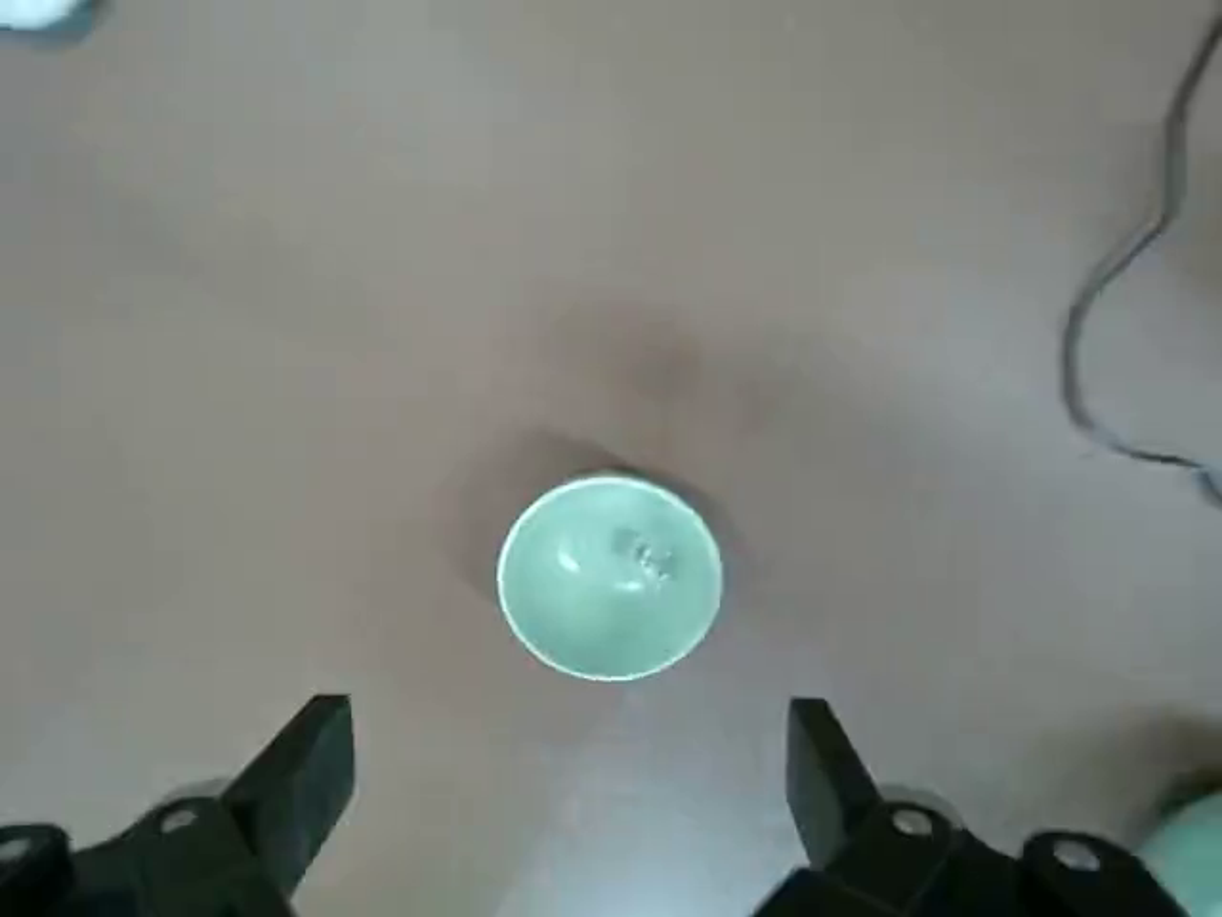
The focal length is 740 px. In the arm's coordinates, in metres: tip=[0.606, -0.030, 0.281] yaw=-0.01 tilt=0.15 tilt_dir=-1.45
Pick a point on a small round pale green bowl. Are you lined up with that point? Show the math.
Small round pale green bowl: pixel (611, 577)
Spot straight below the gripper: (597, 421)
Gap right in the picture ≈ 0.007 m
Gap up in the picture ≈ -0.093 m
Picture right, in the arm's axes = (cos(yaw), sin(yaw)) = (cos(-0.01), sin(-0.01)) = (1.000, -0.010)
Picture up, in the arm's axes = (-sin(yaw), cos(yaw)) = (0.010, 1.000)
Move = gap right × picture right + gap up × picture up = 0.007 × (1.000, -0.010) + (-0.093) × (0.010, 1.000) = (0.006, -0.093) m
Goal = tip + move = (0.606, -0.030) + (0.006, -0.093) = (0.612, -0.123) m
Distance to move = √(0.006² + (-0.093)²) = 0.093 m
Lined up (within 0.02 m)? 0.093 ≥ 0.02, so no
